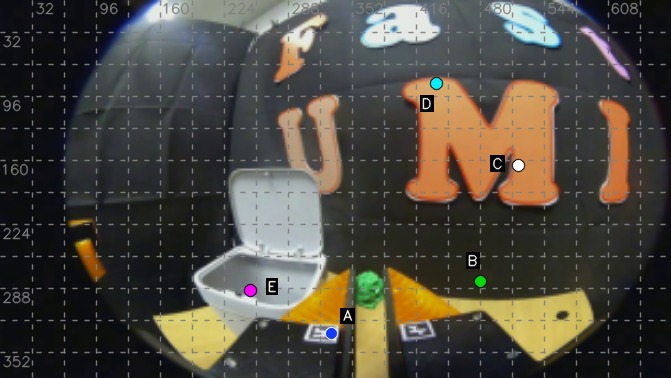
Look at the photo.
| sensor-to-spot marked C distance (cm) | 29.2 |
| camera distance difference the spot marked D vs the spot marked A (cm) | 29.7 |
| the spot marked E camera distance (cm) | 39.2 |
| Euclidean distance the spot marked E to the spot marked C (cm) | 66.9 |
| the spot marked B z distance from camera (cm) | 40.1 |
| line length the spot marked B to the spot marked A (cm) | 56.8 |
